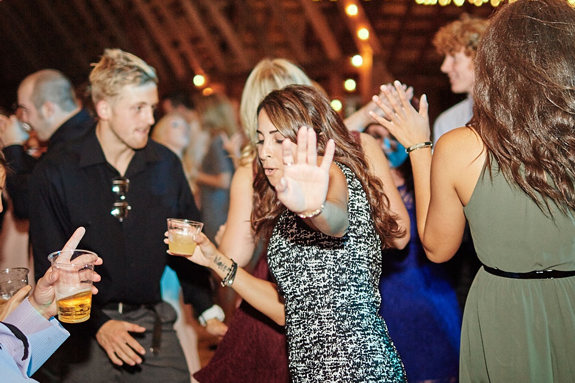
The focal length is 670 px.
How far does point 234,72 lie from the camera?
363 inches

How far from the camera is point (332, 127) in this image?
1822 mm

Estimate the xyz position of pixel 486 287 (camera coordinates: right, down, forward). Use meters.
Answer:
(0.50, 0.24, 1.69)

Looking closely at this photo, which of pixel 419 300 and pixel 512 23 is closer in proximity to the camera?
pixel 512 23

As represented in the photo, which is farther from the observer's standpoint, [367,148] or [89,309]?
[367,148]

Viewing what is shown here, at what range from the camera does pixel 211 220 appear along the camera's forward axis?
4.82m

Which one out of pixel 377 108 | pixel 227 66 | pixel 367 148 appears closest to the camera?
pixel 367 148

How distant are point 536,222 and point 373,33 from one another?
5.90m

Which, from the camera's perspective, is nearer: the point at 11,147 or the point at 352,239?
the point at 352,239

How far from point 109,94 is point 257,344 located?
3.29ft

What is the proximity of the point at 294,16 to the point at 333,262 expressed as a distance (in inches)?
303

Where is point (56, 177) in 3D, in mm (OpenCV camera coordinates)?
(-786, -47, 2294)

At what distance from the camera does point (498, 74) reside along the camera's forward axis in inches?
62.7

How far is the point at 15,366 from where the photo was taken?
3.98 ft

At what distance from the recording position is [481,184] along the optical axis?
63.0 inches

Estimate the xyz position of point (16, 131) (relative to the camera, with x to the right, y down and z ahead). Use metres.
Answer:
(-1.53, -0.34, 3.80)

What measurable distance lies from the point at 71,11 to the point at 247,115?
9.53m

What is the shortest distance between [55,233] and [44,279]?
79cm

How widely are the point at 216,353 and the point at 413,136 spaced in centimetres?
95

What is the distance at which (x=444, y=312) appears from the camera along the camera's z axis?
2.38 metres

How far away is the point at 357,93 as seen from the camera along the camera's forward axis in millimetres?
7835

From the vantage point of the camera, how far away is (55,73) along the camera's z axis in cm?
339

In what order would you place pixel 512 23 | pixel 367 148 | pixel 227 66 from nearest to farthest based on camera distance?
pixel 512 23 < pixel 367 148 < pixel 227 66
